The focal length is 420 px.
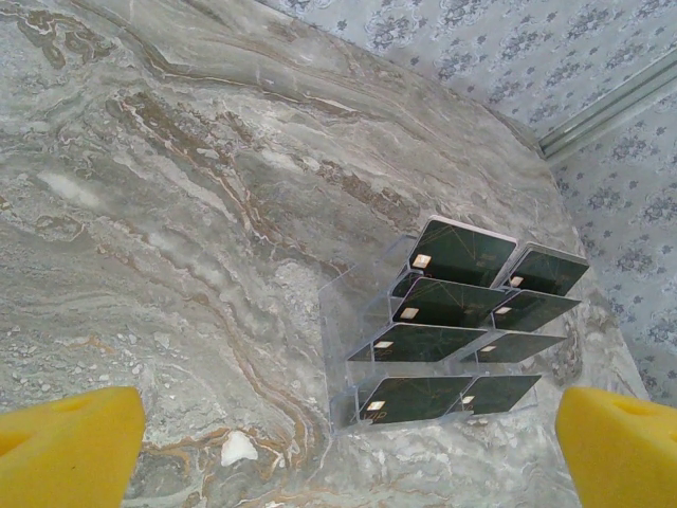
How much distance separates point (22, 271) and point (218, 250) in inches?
4.22

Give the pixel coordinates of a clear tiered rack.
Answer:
(339, 318)

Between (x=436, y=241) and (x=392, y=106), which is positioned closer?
(x=436, y=241)

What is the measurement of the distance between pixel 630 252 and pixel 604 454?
0.693m

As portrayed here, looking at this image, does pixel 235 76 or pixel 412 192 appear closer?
pixel 235 76

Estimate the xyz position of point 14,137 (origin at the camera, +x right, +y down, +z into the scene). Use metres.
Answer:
(-0.189, -0.067, 0.235)

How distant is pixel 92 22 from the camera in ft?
0.975

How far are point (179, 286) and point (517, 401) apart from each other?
325 mm

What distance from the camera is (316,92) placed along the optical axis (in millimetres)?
414

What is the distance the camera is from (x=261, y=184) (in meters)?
0.326

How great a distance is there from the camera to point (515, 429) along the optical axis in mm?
378

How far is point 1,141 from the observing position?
23.1cm

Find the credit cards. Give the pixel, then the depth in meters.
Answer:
(455, 318), 0.286 meters

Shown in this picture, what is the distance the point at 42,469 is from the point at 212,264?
0.214m

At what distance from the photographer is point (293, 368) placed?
0.908 ft

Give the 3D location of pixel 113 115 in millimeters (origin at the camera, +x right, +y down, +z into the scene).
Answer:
(-155, -93, 276)

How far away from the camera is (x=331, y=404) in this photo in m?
0.281

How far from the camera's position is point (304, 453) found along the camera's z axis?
0.257 meters

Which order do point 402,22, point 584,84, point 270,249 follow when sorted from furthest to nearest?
point 584,84, point 402,22, point 270,249
